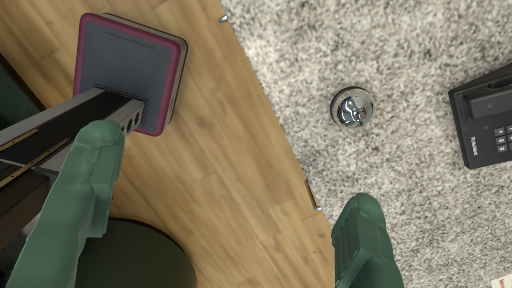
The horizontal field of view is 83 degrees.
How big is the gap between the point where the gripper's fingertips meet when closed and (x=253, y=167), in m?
1.507

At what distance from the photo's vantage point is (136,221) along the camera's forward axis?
1.738 m

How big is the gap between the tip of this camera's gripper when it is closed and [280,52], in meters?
0.442

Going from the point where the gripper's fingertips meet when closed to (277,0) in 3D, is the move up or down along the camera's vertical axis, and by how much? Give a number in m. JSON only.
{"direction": "up", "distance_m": 0.264}

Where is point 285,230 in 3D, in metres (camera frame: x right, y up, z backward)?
(0.184, -0.540, -1.820)

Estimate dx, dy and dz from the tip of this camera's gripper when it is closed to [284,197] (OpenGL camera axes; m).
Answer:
(0.177, -0.298, -1.589)

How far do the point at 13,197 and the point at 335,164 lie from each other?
64.0 cm

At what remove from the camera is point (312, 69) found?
546 mm

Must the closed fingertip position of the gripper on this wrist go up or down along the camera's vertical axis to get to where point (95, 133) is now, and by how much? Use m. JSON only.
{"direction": "up", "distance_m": 0.023}

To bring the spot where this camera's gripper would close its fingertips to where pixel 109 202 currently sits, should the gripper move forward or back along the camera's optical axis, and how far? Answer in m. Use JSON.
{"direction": "back", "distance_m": 0.042}

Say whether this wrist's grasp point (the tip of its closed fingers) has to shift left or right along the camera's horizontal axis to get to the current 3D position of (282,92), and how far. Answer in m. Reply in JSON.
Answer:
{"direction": "right", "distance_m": 0.059}

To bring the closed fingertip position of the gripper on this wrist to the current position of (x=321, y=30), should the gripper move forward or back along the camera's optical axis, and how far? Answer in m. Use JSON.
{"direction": "forward", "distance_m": 0.385}

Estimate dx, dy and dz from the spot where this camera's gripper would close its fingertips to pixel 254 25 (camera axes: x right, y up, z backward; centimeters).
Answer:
(0.6, 22.7, -37.8)

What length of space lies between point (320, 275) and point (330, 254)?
0.625 ft

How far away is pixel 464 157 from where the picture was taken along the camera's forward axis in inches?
24.40

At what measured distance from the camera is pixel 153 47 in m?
1.139

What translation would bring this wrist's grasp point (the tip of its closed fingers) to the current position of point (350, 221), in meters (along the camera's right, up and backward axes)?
(0.048, -0.014, 0.011)

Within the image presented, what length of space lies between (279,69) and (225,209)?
52.34 inches

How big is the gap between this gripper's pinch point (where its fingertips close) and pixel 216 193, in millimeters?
1599

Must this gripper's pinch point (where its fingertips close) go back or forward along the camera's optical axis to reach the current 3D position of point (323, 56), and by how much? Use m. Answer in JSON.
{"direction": "forward", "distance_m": 0.403}
